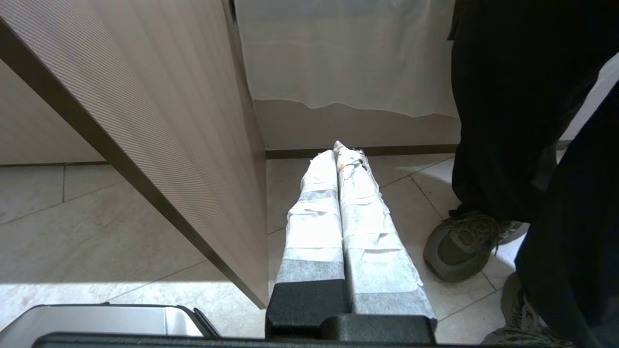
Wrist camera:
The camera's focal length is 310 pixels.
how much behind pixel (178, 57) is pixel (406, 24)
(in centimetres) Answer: 24.9 cm.
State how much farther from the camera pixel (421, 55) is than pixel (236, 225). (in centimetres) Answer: 12.0 cm.
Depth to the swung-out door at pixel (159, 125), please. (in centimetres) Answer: 25.9 cm.
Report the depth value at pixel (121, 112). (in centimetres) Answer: 20.6 cm.
